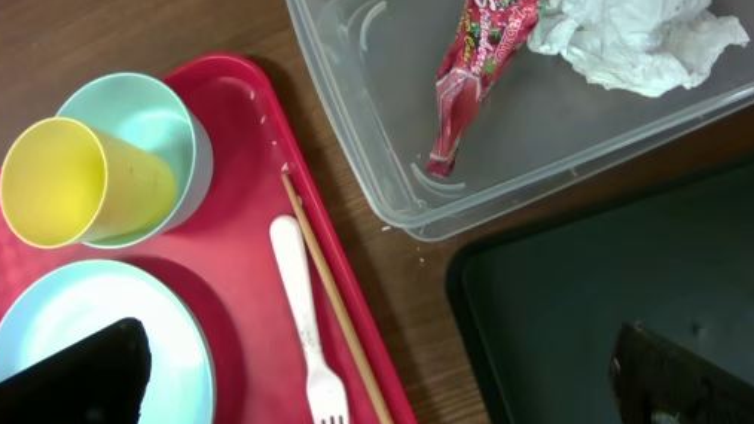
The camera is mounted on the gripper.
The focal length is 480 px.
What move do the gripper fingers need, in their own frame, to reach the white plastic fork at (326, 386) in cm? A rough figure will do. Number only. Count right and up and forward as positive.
(-4, -19, 15)
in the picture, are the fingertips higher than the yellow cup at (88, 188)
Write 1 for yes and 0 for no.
0
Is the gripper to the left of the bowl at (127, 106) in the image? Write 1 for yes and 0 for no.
0
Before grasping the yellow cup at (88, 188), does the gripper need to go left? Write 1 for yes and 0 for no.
1
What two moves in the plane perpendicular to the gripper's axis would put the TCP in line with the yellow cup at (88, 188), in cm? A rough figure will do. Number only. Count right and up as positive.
(-20, -8)
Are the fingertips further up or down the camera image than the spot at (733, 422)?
up
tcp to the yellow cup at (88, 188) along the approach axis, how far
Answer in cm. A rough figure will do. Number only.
22
